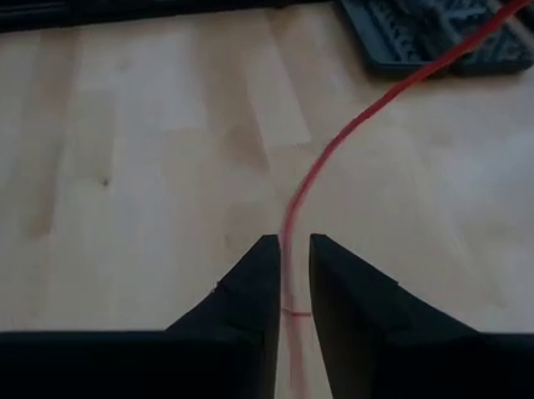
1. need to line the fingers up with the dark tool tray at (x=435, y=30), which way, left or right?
Right.
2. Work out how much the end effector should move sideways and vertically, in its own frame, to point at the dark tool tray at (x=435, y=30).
Right: 18.1 cm / up: 6.2 cm.
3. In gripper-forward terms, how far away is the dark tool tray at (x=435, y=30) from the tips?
Around 35.8 cm.
